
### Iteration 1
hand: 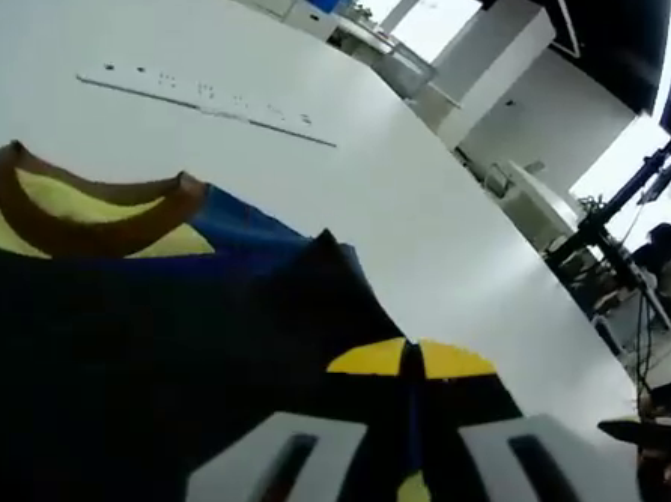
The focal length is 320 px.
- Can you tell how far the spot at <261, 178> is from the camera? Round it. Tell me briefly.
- Roughly 0.24 m from the viewpoint.
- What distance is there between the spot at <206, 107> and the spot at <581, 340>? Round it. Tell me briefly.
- Best guess: 0.60 m.

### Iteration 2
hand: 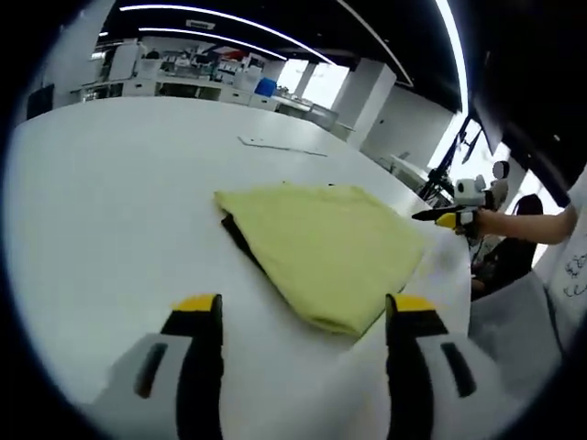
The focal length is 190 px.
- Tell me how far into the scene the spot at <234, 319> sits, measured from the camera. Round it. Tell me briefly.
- 0.12 m or so.
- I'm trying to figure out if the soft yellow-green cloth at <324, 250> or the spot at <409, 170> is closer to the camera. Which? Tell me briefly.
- That's the soft yellow-green cloth at <324, 250>.
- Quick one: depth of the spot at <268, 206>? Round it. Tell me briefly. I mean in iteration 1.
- It's 0.22 m away.
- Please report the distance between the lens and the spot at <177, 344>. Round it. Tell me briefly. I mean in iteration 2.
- Maybe 0.05 m.
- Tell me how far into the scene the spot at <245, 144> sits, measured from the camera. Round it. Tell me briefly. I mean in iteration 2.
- Roughly 0.40 m from the viewpoint.
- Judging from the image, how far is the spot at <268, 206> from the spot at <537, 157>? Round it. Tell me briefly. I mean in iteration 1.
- It's about 5.07 m.
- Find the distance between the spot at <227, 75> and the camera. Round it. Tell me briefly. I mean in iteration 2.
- I'd estimate 4.44 m.
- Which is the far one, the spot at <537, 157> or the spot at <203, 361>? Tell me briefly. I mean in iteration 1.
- I'd go with the spot at <537, 157>.
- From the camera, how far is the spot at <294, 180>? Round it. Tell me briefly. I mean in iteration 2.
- It's roughly 0.35 m from the lens.
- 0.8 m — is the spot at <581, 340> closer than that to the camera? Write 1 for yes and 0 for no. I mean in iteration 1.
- 1
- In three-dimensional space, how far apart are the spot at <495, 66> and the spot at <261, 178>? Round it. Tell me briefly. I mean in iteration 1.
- About 4.39 m, straight-line.
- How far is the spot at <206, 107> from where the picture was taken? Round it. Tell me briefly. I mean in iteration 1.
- 0.25 m or so.
